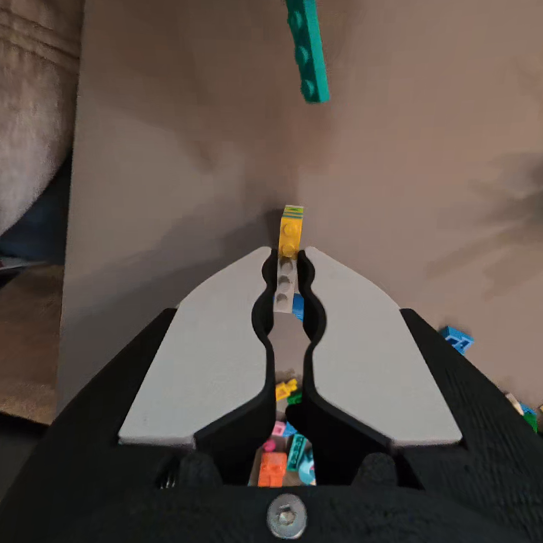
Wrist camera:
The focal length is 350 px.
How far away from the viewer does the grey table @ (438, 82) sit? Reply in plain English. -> In camera coordinates, the grey table @ (438, 82) has a depth of 138 millimetres.
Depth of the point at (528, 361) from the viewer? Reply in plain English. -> The estimated depth of the point at (528, 361) from the camera is 189 millimetres.
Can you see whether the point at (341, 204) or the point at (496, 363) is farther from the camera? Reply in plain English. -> Of the point at (341, 204) and the point at (496, 363), the more distant from the viewpoint is the point at (496, 363).
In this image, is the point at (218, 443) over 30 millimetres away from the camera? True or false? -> True.
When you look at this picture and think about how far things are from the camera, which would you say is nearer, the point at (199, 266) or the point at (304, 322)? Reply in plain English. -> Of the point at (199, 266) and the point at (304, 322), the lower depth value goes to the point at (304, 322).
